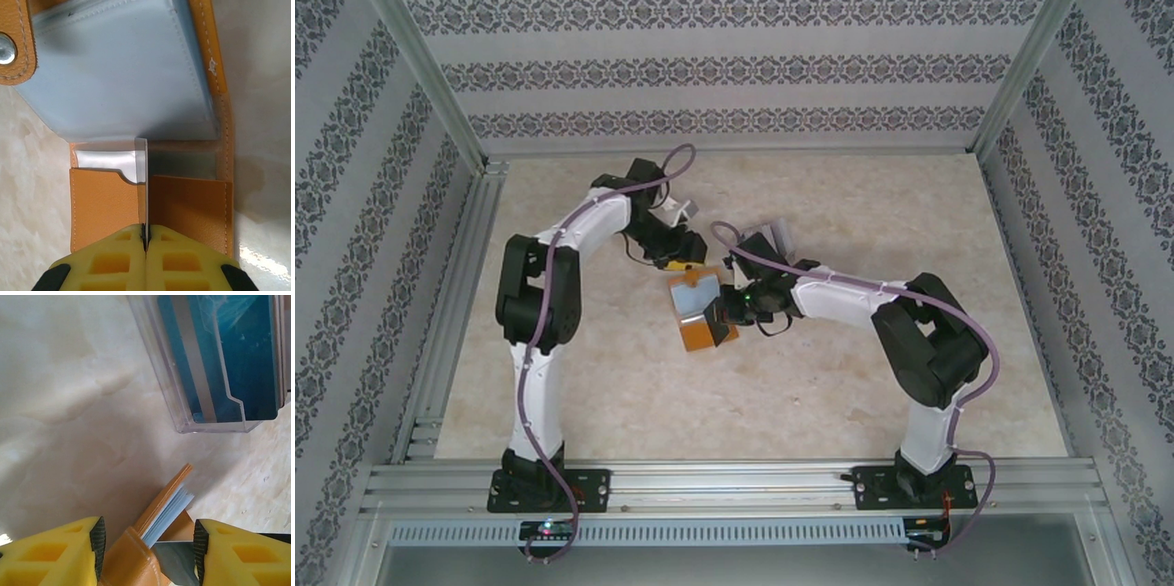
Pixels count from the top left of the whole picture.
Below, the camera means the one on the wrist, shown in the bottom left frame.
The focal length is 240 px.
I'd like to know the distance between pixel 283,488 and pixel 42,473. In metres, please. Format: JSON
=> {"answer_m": 0.34}
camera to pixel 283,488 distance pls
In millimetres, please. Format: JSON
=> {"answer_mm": 343}
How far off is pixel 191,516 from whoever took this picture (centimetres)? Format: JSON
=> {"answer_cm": 22}
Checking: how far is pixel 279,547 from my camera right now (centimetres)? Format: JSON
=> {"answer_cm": 7}
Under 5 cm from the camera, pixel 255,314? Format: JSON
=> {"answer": false}
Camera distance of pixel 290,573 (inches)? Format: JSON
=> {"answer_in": 2}
